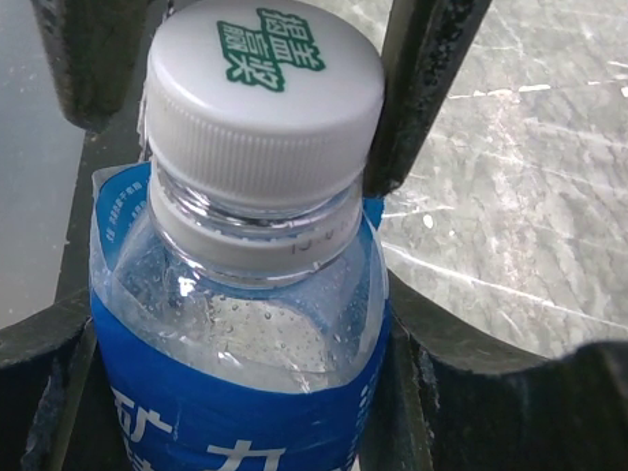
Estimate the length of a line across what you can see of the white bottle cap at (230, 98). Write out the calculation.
Actual span ≈ 2.7 cm
Edges: (147, 91), (378, 113)
Apparent span = √((378 − 147)² + (113 − 91)²) = 232 px
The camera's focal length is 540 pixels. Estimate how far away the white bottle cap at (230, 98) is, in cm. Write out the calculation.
Depth = focal length × actual span / apparent span = 540 × 2.7 / 232 = 6.3 cm
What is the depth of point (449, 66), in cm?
6.3
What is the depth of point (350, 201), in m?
0.072
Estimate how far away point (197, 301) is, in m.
0.076
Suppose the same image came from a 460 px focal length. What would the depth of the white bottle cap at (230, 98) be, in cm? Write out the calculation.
Depth = focal length × actual span / apparent span = 460 × 2.7 / 232 = 5.4 cm
